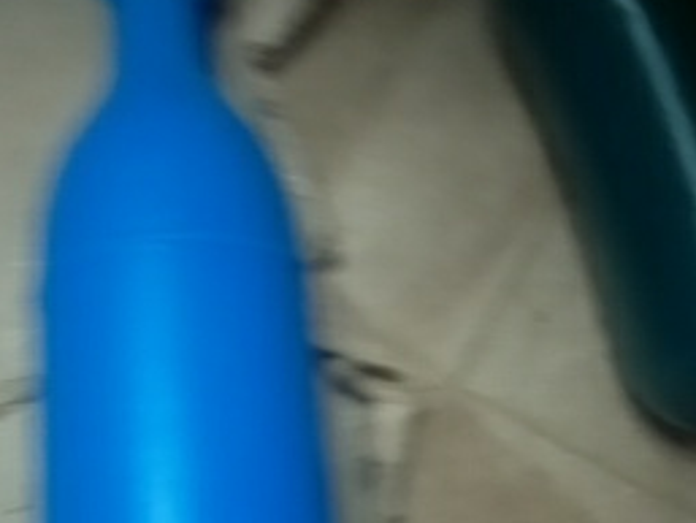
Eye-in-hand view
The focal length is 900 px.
1. Is the blue bottle at (190, 453) more distant from the camera than 14 cm? Write 1 for yes and 0 for no.
0
2. How far would I have to move to get from the spot at pixel (534, 136) to the blue bottle at (190, 453) in a straight line, in centimeters?
roughly 6.9 cm
3. Please tell me the depth of the spot at pixel (196, 480) as seen from the camera. (Unit: centimeters)
roughly 8.7 cm
4. Farther one, the spot at pixel (239, 223) or the spot at pixel (534, 136)?
the spot at pixel (534, 136)
5. If you measured from the camera, how much farther would the spot at pixel (58, 98) be than the spot at pixel (632, 93), in centimeters?
roughly 2.1 cm
